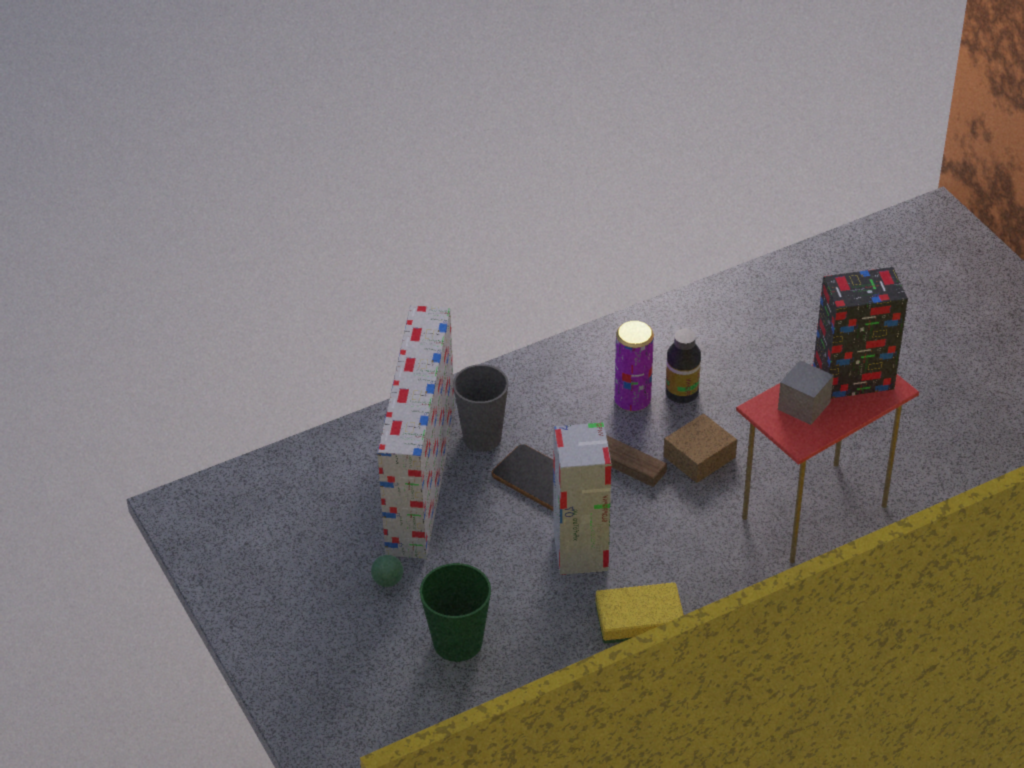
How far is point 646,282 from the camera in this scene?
4.754 m

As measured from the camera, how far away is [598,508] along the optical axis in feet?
9.623

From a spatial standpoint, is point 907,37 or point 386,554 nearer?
point 386,554

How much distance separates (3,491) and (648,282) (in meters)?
1.393

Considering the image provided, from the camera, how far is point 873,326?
112.69 inches

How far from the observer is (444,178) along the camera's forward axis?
500.8cm

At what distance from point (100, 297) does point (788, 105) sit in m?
1.624

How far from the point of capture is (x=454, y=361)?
4.590m

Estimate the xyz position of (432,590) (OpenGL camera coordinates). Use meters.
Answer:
(-0.102, -0.265, -2.901)

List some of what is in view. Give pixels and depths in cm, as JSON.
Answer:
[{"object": "sponge", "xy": [636, 610], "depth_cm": 293.6}, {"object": "block", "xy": [635, 462], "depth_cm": 313.7}]

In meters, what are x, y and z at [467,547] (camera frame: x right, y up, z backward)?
(-0.060, -0.221, -3.055)

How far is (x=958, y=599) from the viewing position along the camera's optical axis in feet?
8.863

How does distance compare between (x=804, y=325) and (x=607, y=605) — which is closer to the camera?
(x=607, y=605)

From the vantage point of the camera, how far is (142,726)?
155.24 inches

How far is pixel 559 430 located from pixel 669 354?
343 millimetres

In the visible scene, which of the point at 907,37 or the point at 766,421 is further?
the point at 907,37

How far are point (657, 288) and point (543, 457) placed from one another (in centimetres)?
162.8

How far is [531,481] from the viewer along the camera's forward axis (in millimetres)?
3129
